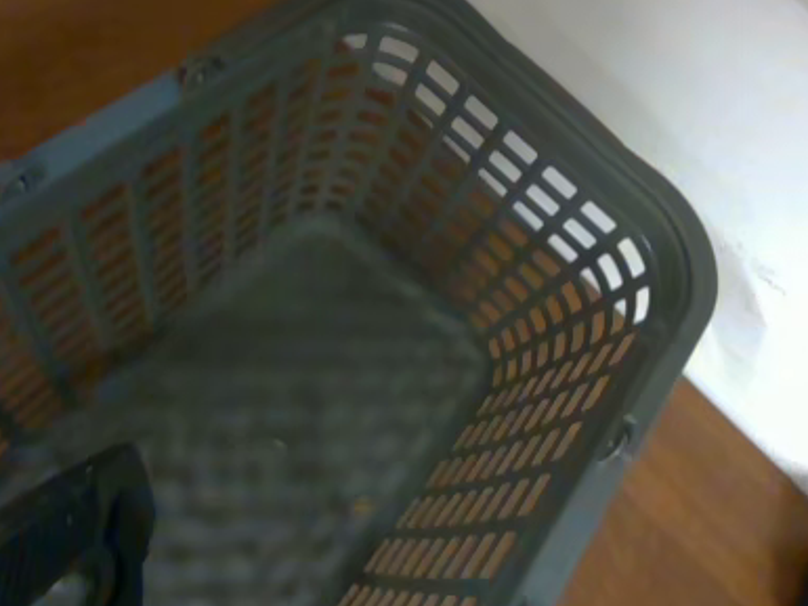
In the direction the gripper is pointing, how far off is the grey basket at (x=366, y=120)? approx. 42.7 cm
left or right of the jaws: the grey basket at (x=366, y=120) left
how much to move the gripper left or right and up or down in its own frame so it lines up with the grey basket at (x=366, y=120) 9.5 cm left, 7.5 cm down
